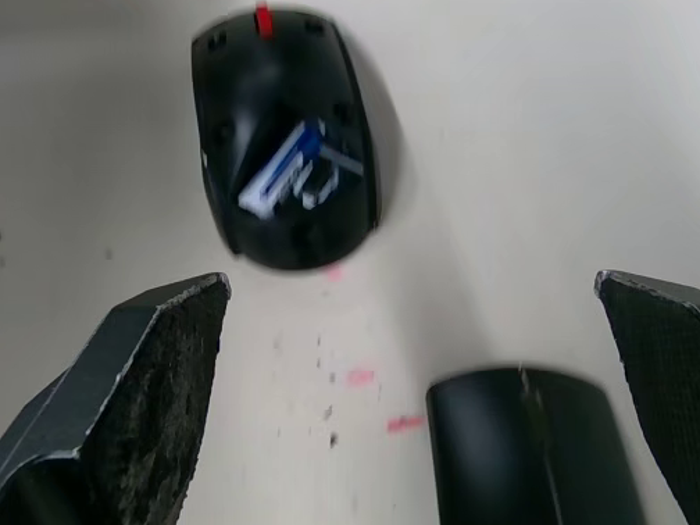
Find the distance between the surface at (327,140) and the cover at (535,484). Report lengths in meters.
Roughly 0.116 m
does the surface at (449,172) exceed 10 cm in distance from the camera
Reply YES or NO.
YES
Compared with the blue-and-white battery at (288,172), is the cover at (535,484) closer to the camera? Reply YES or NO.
YES
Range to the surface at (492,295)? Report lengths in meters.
Roughly 0.180 m
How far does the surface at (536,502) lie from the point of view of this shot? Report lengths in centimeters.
Roughly 13.9 cm
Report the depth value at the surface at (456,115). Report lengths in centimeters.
Roughly 20.8 cm
